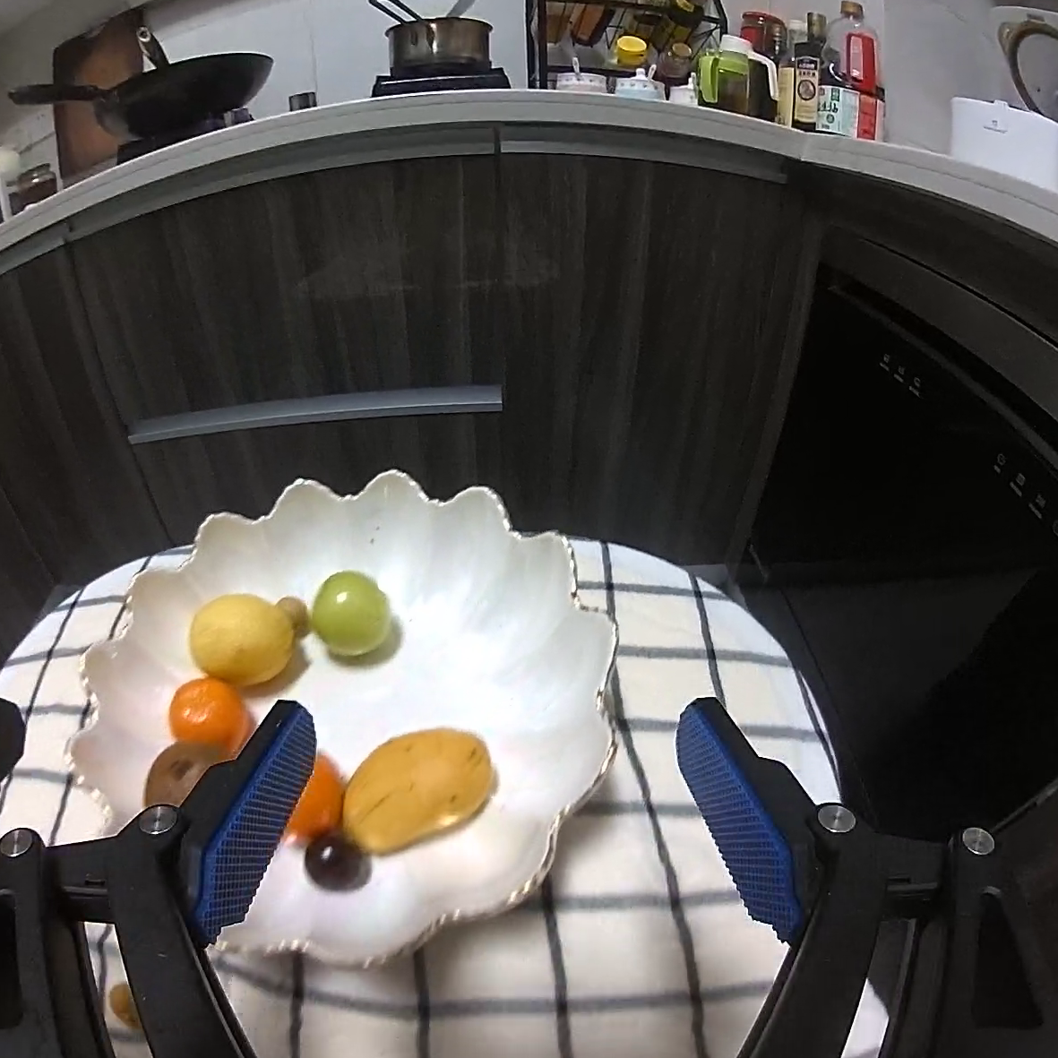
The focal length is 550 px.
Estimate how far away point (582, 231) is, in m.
0.567
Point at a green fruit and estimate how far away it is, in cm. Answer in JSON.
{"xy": [349, 611], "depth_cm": 30.0}
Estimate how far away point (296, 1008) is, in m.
0.177
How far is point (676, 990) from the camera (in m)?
0.182
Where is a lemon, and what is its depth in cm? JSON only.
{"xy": [240, 635], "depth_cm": 27.7}
